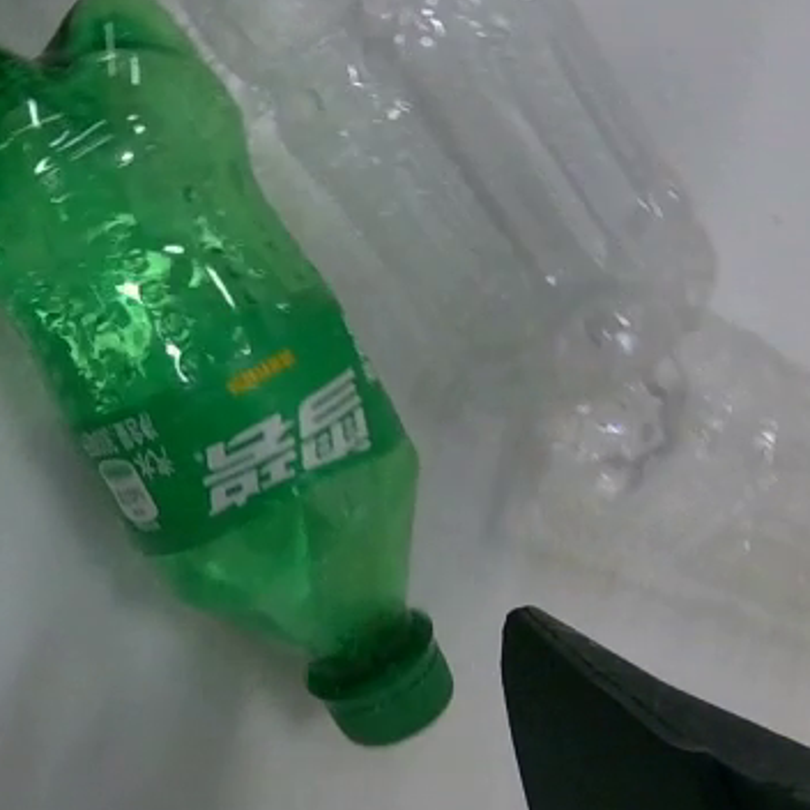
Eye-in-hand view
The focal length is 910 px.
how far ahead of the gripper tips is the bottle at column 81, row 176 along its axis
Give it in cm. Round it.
6 cm

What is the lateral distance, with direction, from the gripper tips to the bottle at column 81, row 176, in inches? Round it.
1 in left

